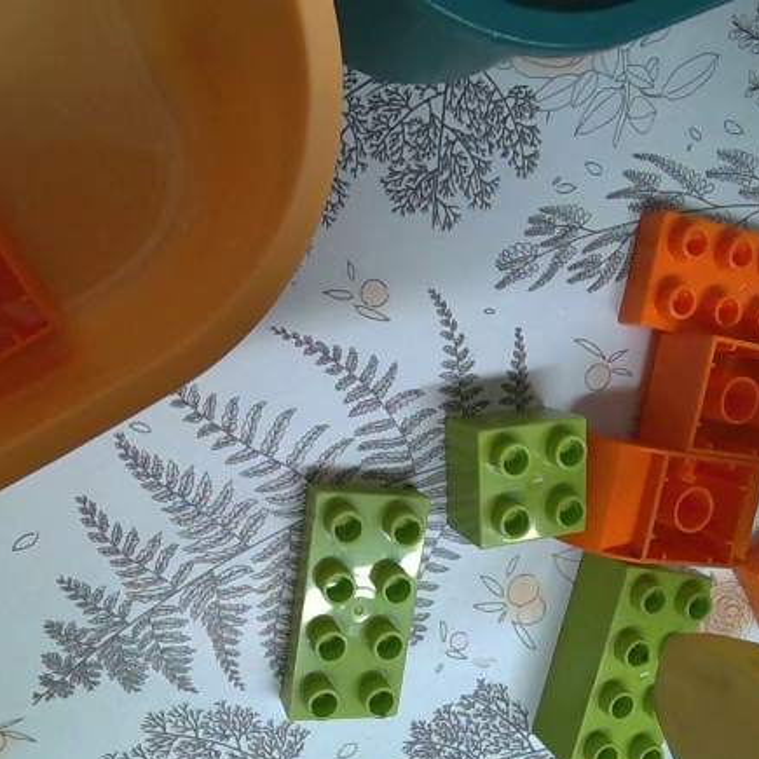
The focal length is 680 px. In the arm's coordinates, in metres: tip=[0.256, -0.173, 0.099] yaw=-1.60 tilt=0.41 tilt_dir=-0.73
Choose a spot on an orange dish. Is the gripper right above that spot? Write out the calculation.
Orange dish: pixel (150, 210)
Spot straight below the gripper: (230, 510)
Gap right in the picture ≈ -0.017 m
Gap up in the picture ≈ 0.074 m
Picture right, in the arm's axes = (cos(yaw), sin(yaw)) = (cos(-1.60), sin(-1.60)) = (-0.029, -1.000)
Picture up, in the arm's axes = (-sin(yaw), cos(yaw)) = (1.000, -0.029)
Move = gap right × picture right + gap up × picture up = -0.017 × (-0.029, -1.000) + 0.074 × (1.000, -0.029) = (0.074, 0.015) m
Goal = tip + move = (0.256, -0.173) + (0.074, 0.015) = (0.330, -0.158) m
Length of the move = √(0.074² + 0.015²) = 0.076 m
Lined up (within 0.02 m)? 0.076 ≥ 0.02, so no
